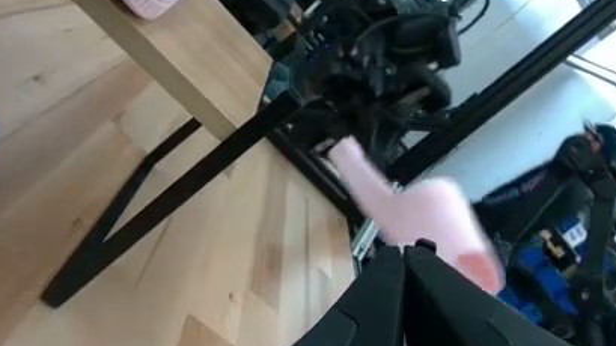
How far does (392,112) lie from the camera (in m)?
0.520

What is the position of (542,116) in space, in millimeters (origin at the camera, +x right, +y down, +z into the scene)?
(1982, -477, 3944)

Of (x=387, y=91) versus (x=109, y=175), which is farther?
(x=387, y=91)

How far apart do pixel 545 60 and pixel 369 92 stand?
0.391m

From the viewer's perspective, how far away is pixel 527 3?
422.9cm

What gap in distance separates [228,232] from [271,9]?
34.0 cm

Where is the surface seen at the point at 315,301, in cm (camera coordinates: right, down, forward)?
(0.9, 13.9, 52.6)

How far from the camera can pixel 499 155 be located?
4.062 meters

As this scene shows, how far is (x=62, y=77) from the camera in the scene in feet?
1.419

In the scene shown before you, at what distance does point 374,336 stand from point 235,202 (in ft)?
1.562

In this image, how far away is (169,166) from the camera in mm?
472

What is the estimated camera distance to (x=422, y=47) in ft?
1.847

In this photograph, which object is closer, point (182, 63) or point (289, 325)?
point (182, 63)

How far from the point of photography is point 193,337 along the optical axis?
34.4 cm

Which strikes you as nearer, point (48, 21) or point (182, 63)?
point (182, 63)

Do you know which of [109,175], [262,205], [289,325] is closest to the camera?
[109,175]

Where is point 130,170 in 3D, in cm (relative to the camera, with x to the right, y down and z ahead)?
(-14.6, -0.2, 41.9)

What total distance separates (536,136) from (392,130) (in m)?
3.900

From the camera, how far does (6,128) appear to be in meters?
0.342

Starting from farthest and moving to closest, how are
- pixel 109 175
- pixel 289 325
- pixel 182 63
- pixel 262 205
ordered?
1. pixel 262 205
2. pixel 289 325
3. pixel 109 175
4. pixel 182 63

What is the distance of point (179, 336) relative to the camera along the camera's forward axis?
33.4 centimetres

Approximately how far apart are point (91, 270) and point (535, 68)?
2.318ft

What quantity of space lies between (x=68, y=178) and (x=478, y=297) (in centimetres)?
34.0
